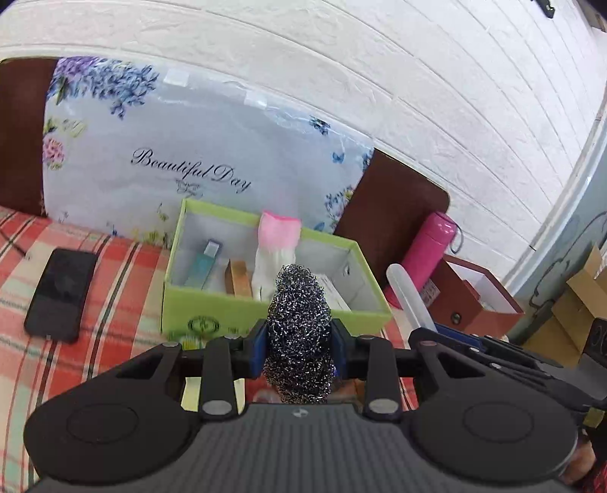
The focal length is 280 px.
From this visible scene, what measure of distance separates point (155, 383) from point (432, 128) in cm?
49.8

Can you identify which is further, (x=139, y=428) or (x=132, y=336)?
(x=132, y=336)

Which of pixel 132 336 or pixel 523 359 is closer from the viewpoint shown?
pixel 523 359

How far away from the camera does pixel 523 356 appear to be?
16.2cm

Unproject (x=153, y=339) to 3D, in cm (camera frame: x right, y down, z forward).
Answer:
(-16.4, 9.3, 27.7)

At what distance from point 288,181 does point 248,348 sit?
1.065 ft

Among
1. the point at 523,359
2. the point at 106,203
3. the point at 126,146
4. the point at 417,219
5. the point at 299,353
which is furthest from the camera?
the point at 417,219

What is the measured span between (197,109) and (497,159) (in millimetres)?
574

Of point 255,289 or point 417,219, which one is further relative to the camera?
point 417,219

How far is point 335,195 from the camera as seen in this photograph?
424 millimetres

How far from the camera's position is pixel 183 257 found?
38.4 cm

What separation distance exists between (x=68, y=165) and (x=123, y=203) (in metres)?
0.111

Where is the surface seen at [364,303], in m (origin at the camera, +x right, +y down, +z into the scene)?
(0.096, 0.069, 0.405)

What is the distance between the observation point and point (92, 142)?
0.928 ft

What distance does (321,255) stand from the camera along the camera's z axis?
46.0 cm

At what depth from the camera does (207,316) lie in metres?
0.276

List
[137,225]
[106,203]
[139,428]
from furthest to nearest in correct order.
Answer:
1. [137,225]
2. [106,203]
3. [139,428]

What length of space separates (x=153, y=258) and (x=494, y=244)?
78.8 centimetres

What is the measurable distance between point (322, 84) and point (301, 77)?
31mm

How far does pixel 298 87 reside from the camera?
1.094 feet

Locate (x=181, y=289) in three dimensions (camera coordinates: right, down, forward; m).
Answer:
(-0.109, 0.030, 0.244)

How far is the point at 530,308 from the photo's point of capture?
0.954 m

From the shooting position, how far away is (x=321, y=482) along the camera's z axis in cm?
3.8
